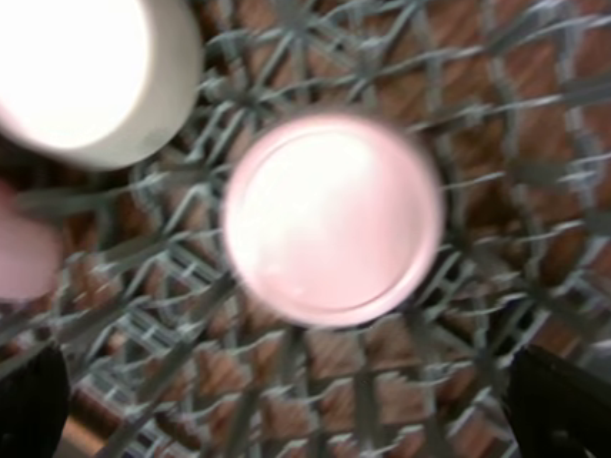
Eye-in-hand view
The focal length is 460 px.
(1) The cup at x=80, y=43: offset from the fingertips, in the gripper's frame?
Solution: 97 mm to the left, 48 mm up, 153 mm forward
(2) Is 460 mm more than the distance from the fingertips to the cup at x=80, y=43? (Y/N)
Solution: Y
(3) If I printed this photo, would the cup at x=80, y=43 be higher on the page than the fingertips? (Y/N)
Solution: Y
